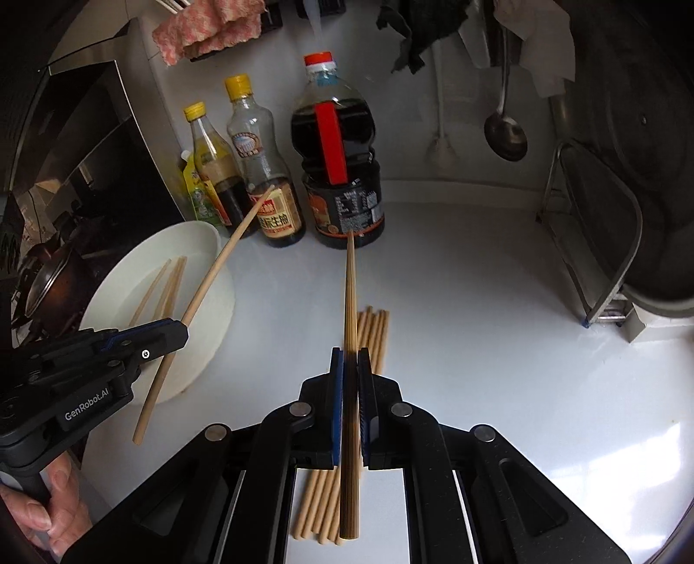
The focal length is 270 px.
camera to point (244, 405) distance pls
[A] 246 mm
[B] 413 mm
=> [A]
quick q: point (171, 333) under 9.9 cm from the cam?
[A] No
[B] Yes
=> [A]
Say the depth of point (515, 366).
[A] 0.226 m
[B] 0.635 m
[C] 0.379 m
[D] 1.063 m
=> [A]
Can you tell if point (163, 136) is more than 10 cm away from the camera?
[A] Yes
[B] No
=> [A]
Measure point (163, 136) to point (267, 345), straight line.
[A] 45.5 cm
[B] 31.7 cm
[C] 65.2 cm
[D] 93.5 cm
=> [A]
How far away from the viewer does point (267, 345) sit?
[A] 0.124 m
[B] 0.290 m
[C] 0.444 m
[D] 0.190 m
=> [B]
